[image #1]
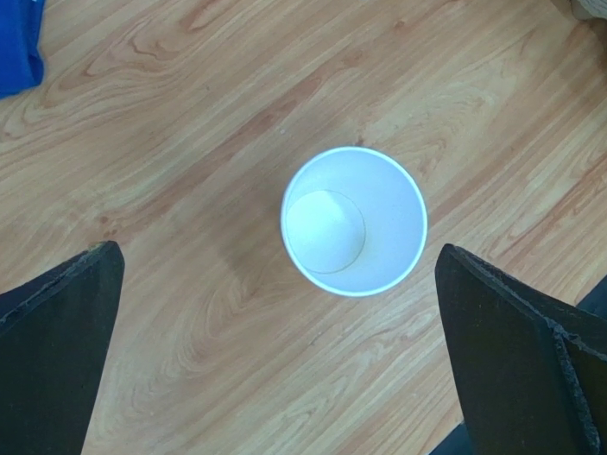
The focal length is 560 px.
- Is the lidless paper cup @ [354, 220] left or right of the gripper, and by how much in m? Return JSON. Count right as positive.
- {"right_m": 0.054}
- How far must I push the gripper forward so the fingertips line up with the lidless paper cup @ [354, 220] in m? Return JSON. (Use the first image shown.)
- {"value_m": 0.171}
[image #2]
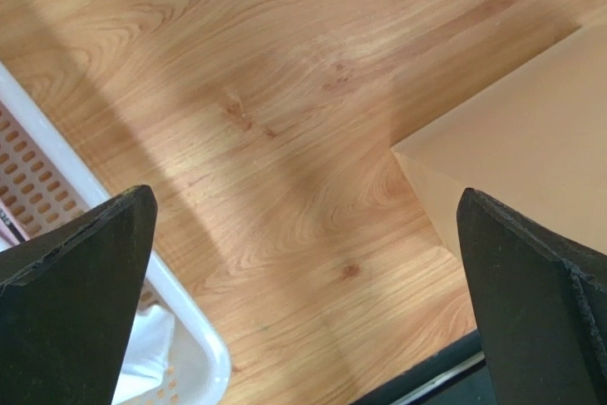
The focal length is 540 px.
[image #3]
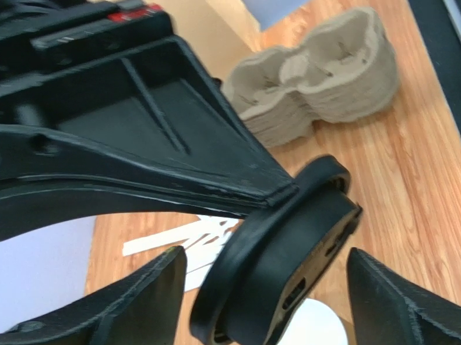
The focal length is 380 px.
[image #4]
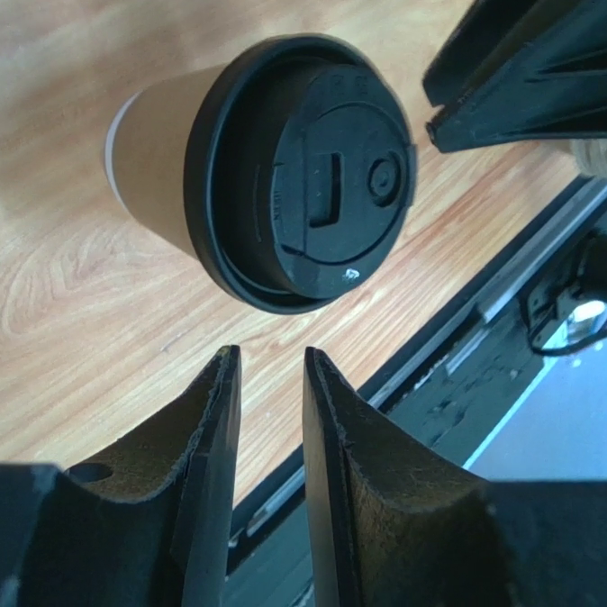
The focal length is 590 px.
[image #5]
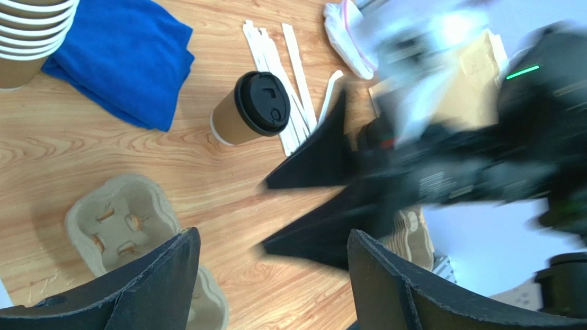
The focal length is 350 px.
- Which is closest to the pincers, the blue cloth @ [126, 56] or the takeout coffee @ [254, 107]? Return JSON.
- {"value": "takeout coffee"}
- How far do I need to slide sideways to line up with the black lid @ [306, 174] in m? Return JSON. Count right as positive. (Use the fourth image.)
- {"right_m": 0.009}
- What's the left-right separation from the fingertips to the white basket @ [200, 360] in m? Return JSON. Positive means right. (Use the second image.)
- {"right_m": -0.073}
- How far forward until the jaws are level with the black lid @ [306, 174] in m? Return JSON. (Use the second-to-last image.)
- {"value_m": 0.049}
